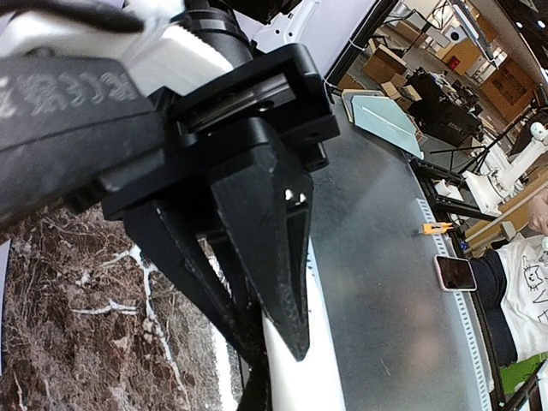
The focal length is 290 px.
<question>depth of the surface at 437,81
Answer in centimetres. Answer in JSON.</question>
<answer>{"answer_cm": 286.4}</answer>
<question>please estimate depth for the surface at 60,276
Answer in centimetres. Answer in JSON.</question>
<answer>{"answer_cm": 25.5}</answer>
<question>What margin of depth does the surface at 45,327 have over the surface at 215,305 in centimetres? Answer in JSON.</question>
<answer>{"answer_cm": 12.3}</answer>
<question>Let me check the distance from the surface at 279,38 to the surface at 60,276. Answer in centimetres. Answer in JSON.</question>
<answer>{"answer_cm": 40.5}</answer>
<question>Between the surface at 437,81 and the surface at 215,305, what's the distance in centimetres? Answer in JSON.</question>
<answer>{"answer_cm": 375.0}</answer>
